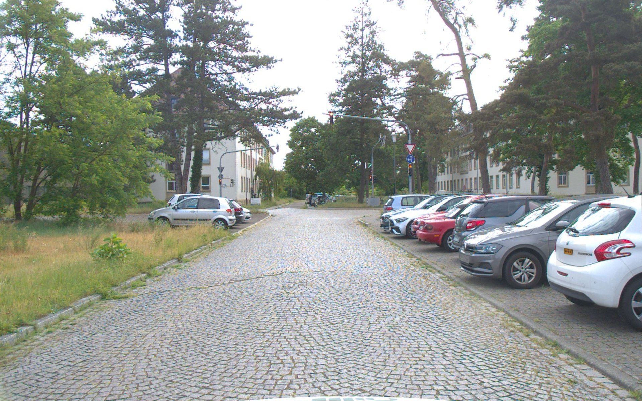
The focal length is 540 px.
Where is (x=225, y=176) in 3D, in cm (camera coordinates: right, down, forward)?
(-1351, -266, 7238)

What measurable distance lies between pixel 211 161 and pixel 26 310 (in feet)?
218

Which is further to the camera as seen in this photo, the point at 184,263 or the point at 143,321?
the point at 184,263

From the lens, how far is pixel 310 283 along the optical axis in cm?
917

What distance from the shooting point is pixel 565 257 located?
7170mm

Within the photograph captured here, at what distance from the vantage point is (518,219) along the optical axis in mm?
10534

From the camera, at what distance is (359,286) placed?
8.99 meters

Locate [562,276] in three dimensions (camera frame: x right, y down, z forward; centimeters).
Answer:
(308, 98, 704)

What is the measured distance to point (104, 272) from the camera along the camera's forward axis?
9965 mm

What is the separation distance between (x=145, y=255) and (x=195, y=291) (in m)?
4.36

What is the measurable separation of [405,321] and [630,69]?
20267mm

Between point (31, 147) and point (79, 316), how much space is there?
701 inches

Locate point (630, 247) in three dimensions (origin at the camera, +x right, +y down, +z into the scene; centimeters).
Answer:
(348, 55, 619)

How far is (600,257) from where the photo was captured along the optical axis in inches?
252

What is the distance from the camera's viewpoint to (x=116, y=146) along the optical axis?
71.5 ft

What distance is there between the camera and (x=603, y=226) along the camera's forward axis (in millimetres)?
6493

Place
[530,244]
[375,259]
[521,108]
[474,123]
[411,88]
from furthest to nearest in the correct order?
[411,88] > [474,123] > [521,108] > [375,259] > [530,244]

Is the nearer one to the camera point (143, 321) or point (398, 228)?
point (143, 321)

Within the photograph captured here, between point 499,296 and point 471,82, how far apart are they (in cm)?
3698

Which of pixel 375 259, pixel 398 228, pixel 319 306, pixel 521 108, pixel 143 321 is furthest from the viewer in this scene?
pixel 521 108

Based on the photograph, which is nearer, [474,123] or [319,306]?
[319,306]

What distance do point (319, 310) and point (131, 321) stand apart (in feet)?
7.82

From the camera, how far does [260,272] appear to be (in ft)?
35.2
